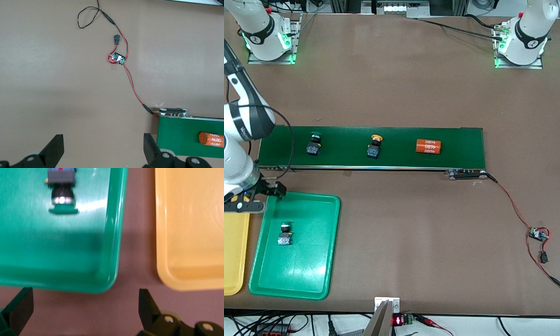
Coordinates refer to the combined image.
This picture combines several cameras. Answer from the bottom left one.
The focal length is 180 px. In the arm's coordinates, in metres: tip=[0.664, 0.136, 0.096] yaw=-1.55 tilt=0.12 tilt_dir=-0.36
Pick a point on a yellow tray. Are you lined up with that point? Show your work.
Yellow tray: at (200, 208)
Going straight down, the gripper lands at: (88, 268)
Error right in the image: about 0.168 m
Error up in the image: about 0.087 m
Image right, in the arm's axes = (cos(yaw), sin(yaw)) = (cos(-1.55), sin(-1.55)) = (0.021, -1.000)
Image up, in the arm's axes = (-sin(yaw), cos(yaw)) = (1.000, 0.021)
Move = error right * image right + error up * image up = 0.168 * (0.021, -1.000) + 0.087 * (1.000, 0.021) = (0.091, -0.166) m
New position = tip + move = (0.664, 0.136) + (0.091, -0.166) = (0.755, -0.030) m
Length of the move = sqrt(0.091^2 + (-0.166)^2) = 0.189 m
Lined up (within 0.02 m)? 0.189 >= 0.02, so no
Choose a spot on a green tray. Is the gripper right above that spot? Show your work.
Green tray: at (4, 236)
Going straight down, the gripper lands at: (88, 268)
Error right in the image: about -0.118 m
Error up in the image: about 0.047 m
Image right, in the arm's axes = (cos(yaw), sin(yaw)) = (cos(-1.55), sin(-1.55)) = (0.021, -1.000)
Image up, in the arm's axes = (-sin(yaw), cos(yaw)) = (1.000, 0.021)
Move = error right * image right + error up * image up = -0.118 * (0.021, -1.000) + 0.047 * (1.000, 0.021) = (0.045, 0.119) m
New position = tip + move = (0.664, 0.136) + (0.045, 0.119) = (0.709, 0.255) m
Length of the move = sqrt(0.045^2 + 0.119^2) = 0.127 m
Lined up (within 0.02 m)? 0.127 >= 0.02, so no
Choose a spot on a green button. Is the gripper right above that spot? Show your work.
Green button: at (61, 180)
Going straight down, the gripper lands at: (88, 268)
Error right in the image: about -0.033 m
Error up in the image: about 0.120 m
Image right, in the arm's axes = (cos(yaw), sin(yaw)) = (cos(-1.55), sin(-1.55)) = (0.021, -1.000)
Image up, in the arm's axes = (-sin(yaw), cos(yaw)) = (1.000, 0.021)
Move = error right * image right + error up * image up = -0.033 * (0.021, -1.000) + 0.120 * (1.000, 0.021) = (0.119, 0.036) m
New position = tip + move = (0.664, 0.136) + (0.119, 0.036) = (0.783, 0.172) m
Length of the move = sqrt(0.119^2 + 0.036^2) = 0.124 m
Lined up (within 0.02 m)? 0.124 >= 0.02, so no
